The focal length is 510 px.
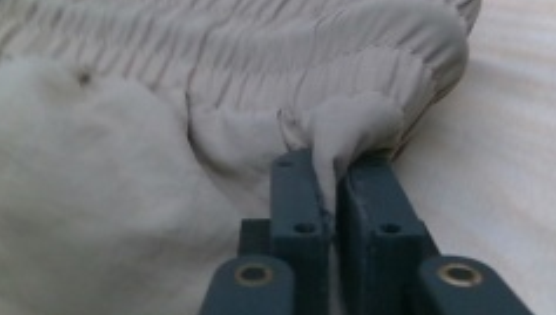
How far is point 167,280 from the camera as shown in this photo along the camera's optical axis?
0.116 meters

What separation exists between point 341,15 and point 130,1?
0.295ft

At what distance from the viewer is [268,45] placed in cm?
16.0

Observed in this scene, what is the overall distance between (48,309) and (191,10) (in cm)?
11.0

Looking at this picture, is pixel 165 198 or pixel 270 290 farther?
pixel 165 198

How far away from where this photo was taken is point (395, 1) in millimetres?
124

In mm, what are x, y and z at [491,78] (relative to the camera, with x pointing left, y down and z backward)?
(-60, -22, -143)

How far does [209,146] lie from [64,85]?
0.061m

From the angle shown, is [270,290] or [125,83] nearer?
[270,290]

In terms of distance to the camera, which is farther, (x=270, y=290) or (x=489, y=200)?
(x=489, y=200)

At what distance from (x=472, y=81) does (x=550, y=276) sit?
5.8cm

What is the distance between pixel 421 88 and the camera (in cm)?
11.2

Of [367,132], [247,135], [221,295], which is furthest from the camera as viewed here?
[247,135]

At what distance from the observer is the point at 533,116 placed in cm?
13.4

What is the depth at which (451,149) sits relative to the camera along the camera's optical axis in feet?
0.444

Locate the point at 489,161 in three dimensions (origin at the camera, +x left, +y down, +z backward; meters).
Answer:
(-0.055, 0.001, -0.131)

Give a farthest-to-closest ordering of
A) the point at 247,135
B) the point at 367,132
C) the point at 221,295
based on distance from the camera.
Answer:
1. the point at 247,135
2. the point at 367,132
3. the point at 221,295

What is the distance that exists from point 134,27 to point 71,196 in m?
0.075

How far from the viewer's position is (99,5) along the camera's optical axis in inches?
7.46

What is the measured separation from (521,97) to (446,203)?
0.037 metres

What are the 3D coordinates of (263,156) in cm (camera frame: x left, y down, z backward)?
(0.4, 0.0, -13.4)

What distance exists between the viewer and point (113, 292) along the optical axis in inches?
4.52

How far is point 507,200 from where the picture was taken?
0.125 m
